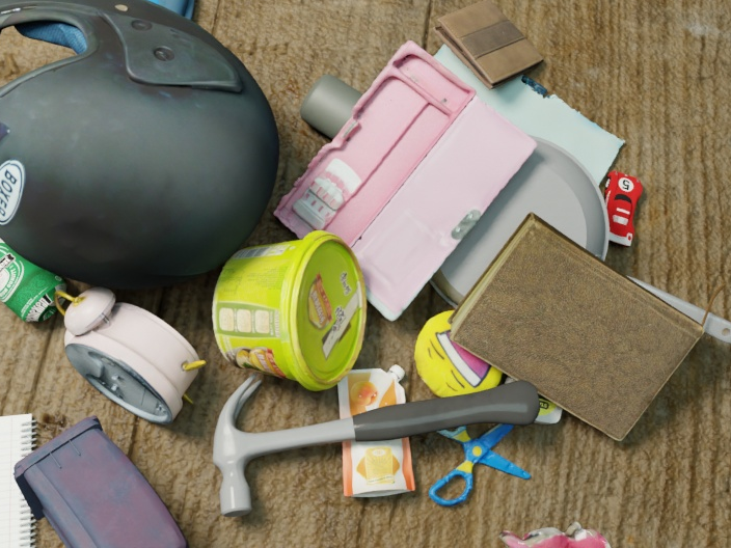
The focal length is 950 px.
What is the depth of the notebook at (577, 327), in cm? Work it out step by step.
Opposite edges: (486, 269), (664, 385)
Physical size ≈ 20.8 cm
Size in pixels = √((664 − 486)² + (385 − 269)²) = 212 px
Depth = focal length × physical size / size in pixels = 950 × 20.8 / 212 = 93.2 cm
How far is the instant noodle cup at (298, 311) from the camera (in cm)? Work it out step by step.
Opposite edges: (317, 231), (317, 392)
Physical size ≈ 15.1 cm
Size in pixels = 392 − 231 = 161 px
Depth = focal length × physical size / size in pixels = 950 × 15.1 / 161 = 89.1 cm
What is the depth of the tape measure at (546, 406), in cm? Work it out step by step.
Opposite edges: (503, 383), (561, 419)
Physical size ≈ 6.9 cm
Size in pixels = √((561 − 503)² + (419 − 383)²) = 68 px
Depth = focal length × physical size / size in pixels = 950 × 6.9 / 68 = 96.4 cm
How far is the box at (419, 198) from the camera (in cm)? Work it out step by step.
Opposite edges: (511, 123), (367, 300)
Physical size ≈ 23.0 cm
Size in pixels = √((511 − 367)² + (300 − 123)²) = 228 px
Depth = focal length × physical size / size in pixels = 950 × 23.0 / 228 = 95.8 cm
